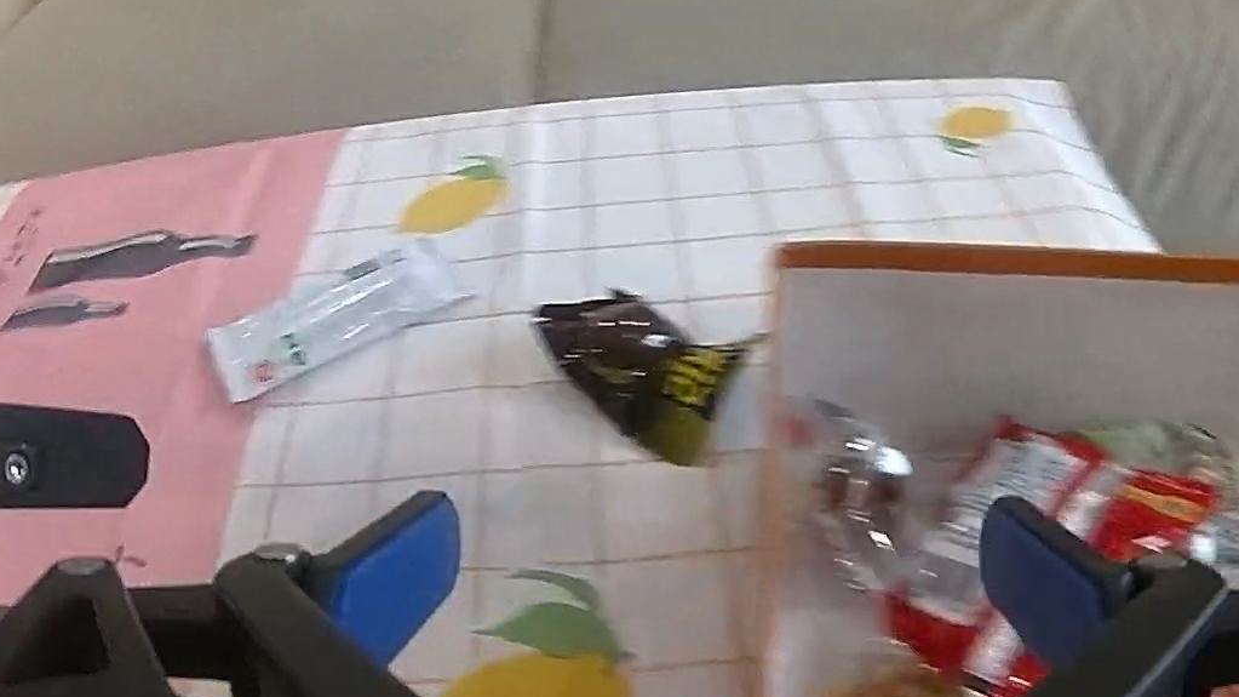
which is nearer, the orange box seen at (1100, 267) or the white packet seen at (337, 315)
the orange box
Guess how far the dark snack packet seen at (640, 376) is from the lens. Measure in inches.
roughly 15.4 in
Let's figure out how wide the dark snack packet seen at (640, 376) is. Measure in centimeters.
roughly 5.5 cm
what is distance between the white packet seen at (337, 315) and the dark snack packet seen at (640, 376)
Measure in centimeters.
roughly 16.8 cm
